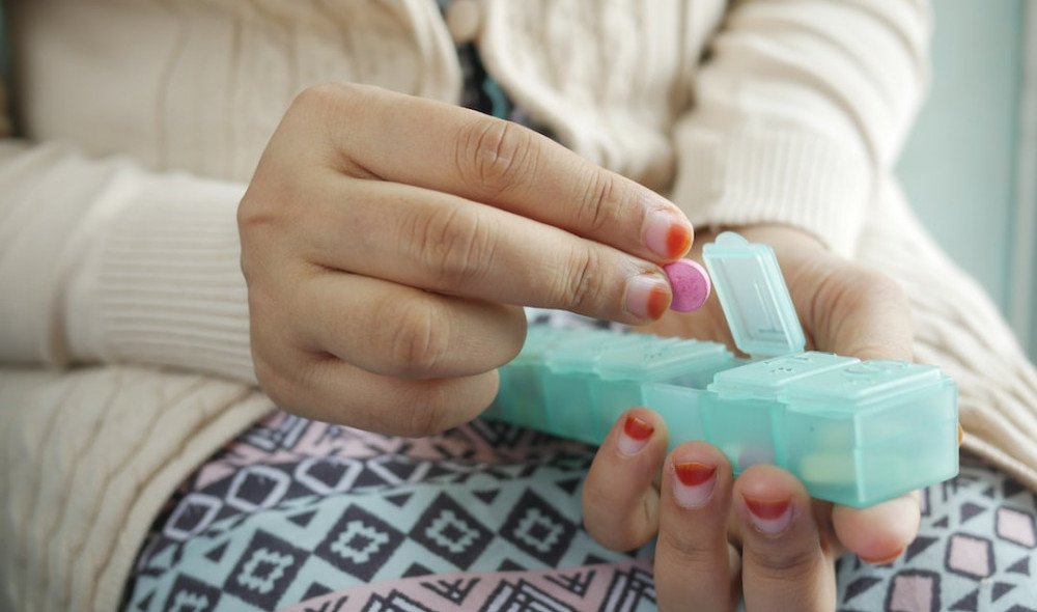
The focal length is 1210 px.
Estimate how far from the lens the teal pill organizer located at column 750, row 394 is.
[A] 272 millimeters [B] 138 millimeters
[A] 272 millimeters
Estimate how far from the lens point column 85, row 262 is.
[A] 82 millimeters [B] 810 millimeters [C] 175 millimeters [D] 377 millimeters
[D] 377 millimeters
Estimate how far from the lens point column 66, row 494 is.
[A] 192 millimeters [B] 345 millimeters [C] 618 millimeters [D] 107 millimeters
[B] 345 millimeters
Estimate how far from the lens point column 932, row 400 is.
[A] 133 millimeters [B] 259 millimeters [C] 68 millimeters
[B] 259 millimeters
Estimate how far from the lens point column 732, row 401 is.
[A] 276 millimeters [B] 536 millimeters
[A] 276 millimeters
